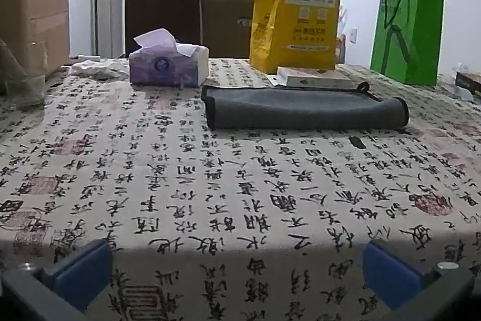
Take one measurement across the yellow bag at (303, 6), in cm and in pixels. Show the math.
Physical span ≈ 19.3 cm
Endpoints: (254, 2), (339, 9)
Span in the image = sqrt((339 - 254)^2 + (9 - 2)^2) = 85 px
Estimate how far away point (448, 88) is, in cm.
82.5
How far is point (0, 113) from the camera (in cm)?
53.8
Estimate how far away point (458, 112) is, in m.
0.66
